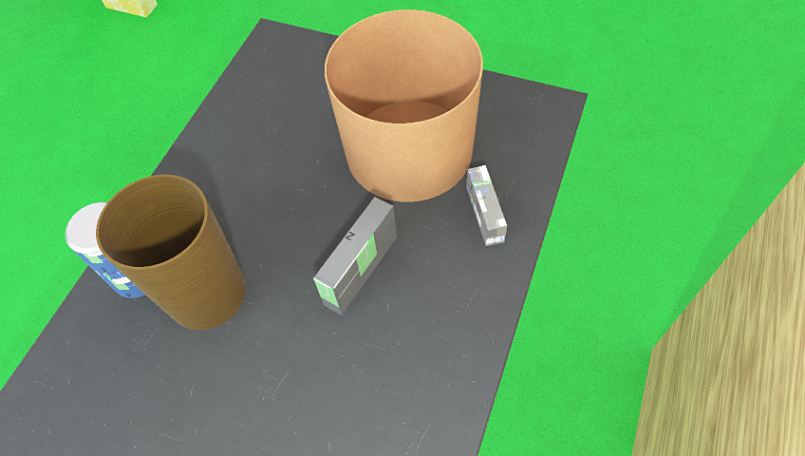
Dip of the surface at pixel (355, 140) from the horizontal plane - 88 degrees
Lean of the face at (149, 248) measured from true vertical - 3 degrees
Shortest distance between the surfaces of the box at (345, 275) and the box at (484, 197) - 105 millimetres
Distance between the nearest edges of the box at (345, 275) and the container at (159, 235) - 96 millimetres
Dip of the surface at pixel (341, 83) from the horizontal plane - 88 degrees
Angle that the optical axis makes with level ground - 59 degrees
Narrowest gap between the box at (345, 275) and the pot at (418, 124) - 43 millimetres
